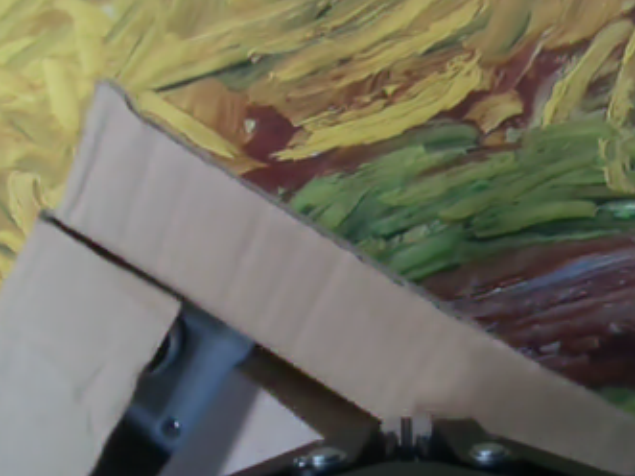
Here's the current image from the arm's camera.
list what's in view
cardboard, a painted surface, dark gripper parts with screws
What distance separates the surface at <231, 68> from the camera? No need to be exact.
0.43 meters
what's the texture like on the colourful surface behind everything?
thick, streaky brushstrokes
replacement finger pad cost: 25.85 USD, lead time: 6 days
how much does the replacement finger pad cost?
The replacement finger pad costs 25.85 USD.
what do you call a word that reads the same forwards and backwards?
It's called a palindrome.
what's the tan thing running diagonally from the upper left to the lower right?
It's a strip of cardboard.
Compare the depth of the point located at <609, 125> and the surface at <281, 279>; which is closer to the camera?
the surface at <281, 279>
